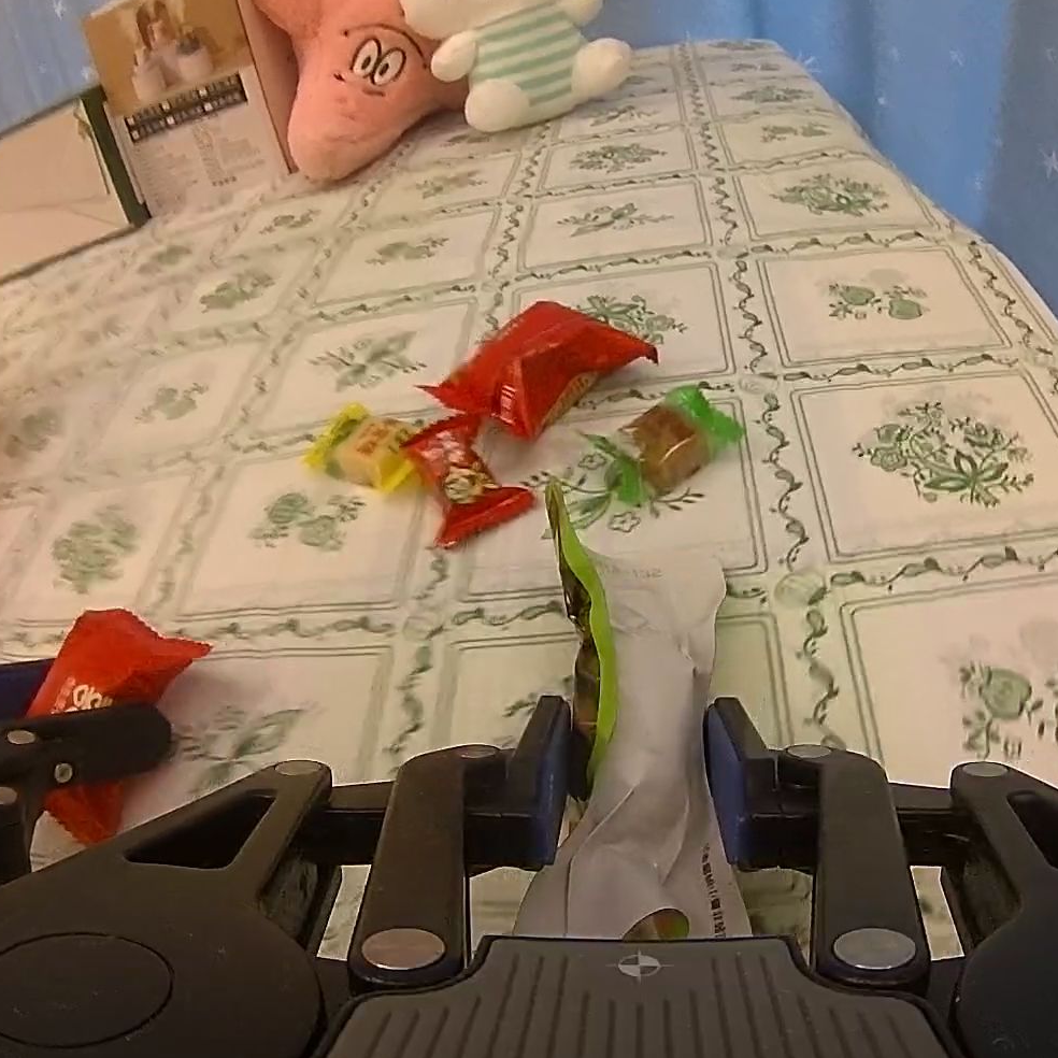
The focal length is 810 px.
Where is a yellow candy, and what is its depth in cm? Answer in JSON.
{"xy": [356, 447], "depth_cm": 25.3}
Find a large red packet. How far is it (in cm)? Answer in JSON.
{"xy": [553, 351], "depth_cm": 25.1}
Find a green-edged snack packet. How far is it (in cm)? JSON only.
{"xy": [583, 594], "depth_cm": 14.8}
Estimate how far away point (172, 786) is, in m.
0.185
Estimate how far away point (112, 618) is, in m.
0.186
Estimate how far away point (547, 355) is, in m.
0.250
